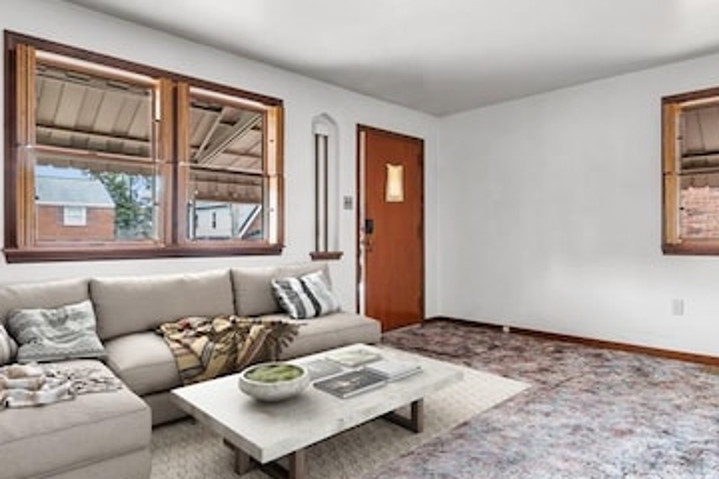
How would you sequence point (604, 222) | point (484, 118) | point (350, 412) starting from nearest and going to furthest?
point (350, 412) < point (604, 222) < point (484, 118)

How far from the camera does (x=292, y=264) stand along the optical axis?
459 cm

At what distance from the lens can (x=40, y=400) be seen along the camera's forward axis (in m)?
2.09

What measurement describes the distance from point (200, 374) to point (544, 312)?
3676 mm

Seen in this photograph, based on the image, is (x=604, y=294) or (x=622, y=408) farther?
(x=604, y=294)

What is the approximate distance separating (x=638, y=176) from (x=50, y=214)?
4812 millimetres

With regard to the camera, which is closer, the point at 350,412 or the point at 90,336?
the point at 350,412

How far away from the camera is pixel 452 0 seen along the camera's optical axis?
3.06 meters

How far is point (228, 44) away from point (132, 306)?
6.91 ft

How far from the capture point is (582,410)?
3.21 metres

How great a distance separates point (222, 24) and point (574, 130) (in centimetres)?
352

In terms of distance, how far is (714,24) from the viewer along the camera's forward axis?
3427 millimetres

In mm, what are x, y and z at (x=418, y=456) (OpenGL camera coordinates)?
(298, -1075, -2611)

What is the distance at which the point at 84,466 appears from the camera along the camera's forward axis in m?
2.06

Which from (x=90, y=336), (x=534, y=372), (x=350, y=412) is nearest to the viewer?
(x=350, y=412)

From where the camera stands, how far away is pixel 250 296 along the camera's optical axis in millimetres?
3927

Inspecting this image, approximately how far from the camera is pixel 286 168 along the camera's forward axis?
178 inches

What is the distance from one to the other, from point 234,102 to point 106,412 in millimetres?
2796

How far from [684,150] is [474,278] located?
2.50 metres

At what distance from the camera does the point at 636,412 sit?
3.18 m

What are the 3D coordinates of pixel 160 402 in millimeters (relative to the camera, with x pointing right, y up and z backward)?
(-1114, -893, -2875)

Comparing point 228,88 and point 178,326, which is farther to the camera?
point 228,88

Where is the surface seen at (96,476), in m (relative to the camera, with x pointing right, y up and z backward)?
(-1.06, -0.94, -2.10)
